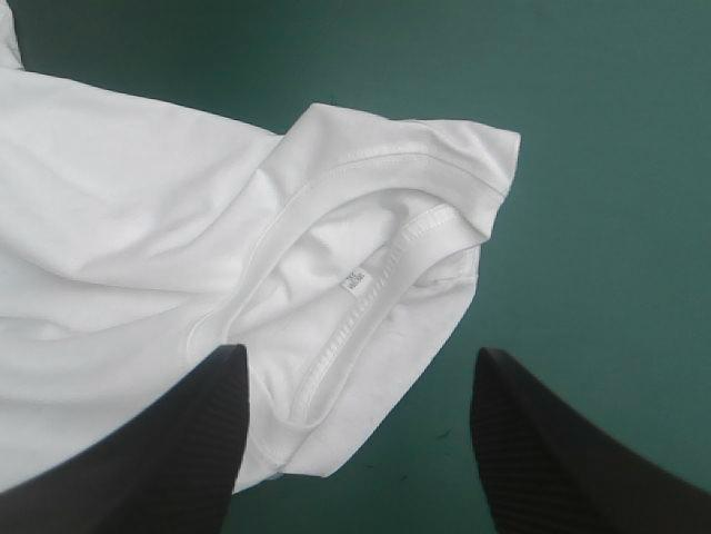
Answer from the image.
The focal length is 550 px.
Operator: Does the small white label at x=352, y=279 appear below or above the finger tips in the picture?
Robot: above
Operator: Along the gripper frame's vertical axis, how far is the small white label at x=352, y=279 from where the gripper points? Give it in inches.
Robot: down by 2.2
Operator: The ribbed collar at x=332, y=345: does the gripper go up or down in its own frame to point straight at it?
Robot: down
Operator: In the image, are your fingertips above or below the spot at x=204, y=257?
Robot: below
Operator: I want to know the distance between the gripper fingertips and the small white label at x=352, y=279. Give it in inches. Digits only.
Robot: 7.2
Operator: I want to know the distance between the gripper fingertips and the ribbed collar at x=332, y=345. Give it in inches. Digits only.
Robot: 7.1
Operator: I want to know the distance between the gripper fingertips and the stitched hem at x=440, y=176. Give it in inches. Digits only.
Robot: 7.3
